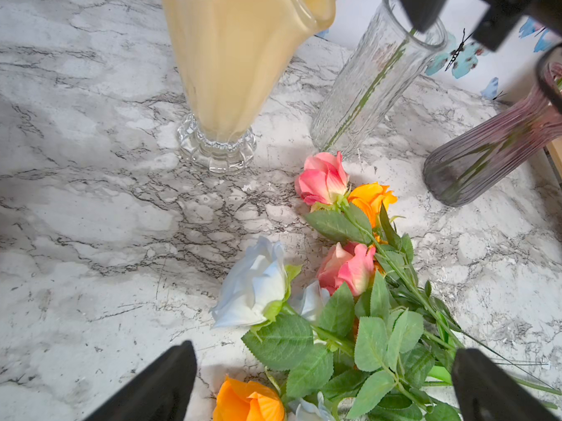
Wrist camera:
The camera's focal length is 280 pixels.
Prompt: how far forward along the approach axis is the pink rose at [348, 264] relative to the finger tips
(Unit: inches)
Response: About 6.0 inches along the axis.

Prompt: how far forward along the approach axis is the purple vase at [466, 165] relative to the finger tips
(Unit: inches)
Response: About 12.8 inches along the axis.

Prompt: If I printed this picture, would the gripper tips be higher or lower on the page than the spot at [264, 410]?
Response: In the picture, the gripper tips appear higher than the spot at [264, 410].

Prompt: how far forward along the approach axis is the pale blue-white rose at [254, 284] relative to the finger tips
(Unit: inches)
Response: About 3.7 inches along the axis.

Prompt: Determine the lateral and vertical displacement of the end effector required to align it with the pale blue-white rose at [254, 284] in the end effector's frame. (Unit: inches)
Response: It's 2.0 inches left and 2.2 inches down.

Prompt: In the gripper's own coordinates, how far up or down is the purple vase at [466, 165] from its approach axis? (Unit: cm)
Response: It's 5.1 centimetres down in the gripper's frame.

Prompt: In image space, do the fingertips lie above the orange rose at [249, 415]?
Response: Yes.

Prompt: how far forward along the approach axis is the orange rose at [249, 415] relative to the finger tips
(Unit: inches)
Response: About 2.4 inches along the axis.

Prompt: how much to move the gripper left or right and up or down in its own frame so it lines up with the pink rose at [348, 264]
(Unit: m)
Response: Move the gripper 0.025 metres right and 0.084 metres down.

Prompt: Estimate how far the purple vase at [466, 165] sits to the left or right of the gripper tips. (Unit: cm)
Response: Around 21.1 centimetres right.

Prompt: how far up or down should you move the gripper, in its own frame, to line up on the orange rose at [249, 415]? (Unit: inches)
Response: It's 5.9 inches down in the gripper's frame.

